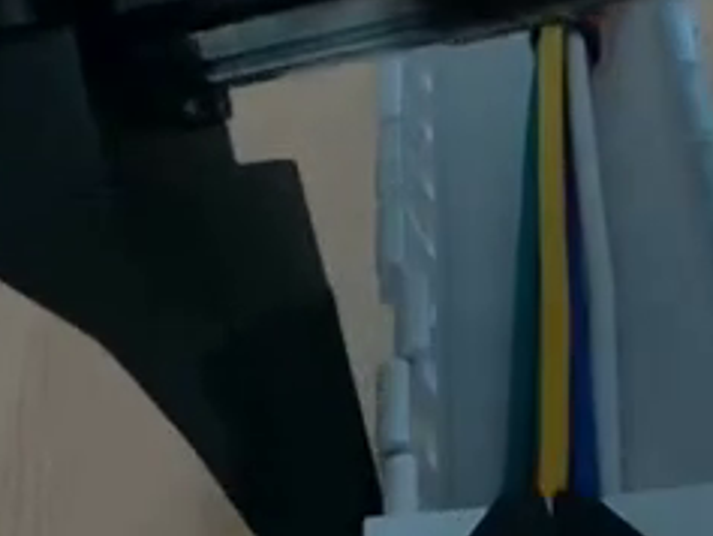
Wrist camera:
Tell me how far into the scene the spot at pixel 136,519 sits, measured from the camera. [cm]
19.5 cm.
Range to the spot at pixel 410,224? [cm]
13.4 cm.
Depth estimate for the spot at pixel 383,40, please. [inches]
4.6 in.
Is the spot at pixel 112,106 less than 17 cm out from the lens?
Yep.
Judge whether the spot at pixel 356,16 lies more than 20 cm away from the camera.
Nope.
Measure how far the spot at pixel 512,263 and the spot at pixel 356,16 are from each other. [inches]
1.4 in.
